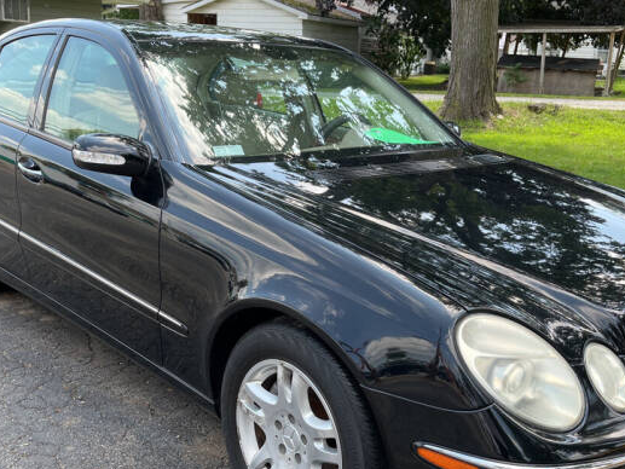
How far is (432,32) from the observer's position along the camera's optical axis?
28399mm

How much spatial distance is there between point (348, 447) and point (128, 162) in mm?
1332

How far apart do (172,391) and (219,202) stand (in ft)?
4.11

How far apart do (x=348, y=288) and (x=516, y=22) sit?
27971mm

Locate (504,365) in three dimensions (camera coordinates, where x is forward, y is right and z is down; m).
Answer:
(1.88, 0.50, 0.34)

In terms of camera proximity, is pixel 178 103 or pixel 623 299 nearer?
pixel 623 299

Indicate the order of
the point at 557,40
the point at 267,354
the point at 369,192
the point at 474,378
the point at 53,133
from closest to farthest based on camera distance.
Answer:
1. the point at 474,378
2. the point at 267,354
3. the point at 369,192
4. the point at 53,133
5. the point at 557,40

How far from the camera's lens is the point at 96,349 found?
386 cm

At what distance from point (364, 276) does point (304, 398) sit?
429mm

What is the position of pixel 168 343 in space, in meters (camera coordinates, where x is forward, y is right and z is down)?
(2.74, -0.53, 0.41)

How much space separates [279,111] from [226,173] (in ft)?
2.20

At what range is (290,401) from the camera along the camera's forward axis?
224 centimetres

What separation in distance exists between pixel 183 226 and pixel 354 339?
881 mm

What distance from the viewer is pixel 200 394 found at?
2.67 metres

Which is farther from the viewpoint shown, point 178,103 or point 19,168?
point 19,168

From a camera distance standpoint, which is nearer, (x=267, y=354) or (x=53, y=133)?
(x=267, y=354)

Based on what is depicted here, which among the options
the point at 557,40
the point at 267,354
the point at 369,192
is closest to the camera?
the point at 267,354

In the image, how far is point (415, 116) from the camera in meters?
3.82

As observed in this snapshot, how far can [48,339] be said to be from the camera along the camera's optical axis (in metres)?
3.97

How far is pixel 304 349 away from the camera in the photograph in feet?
6.98

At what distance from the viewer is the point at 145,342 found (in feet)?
9.46

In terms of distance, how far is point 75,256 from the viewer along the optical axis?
3175 mm

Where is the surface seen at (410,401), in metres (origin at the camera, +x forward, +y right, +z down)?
(1.90, 0.26, 0.44)
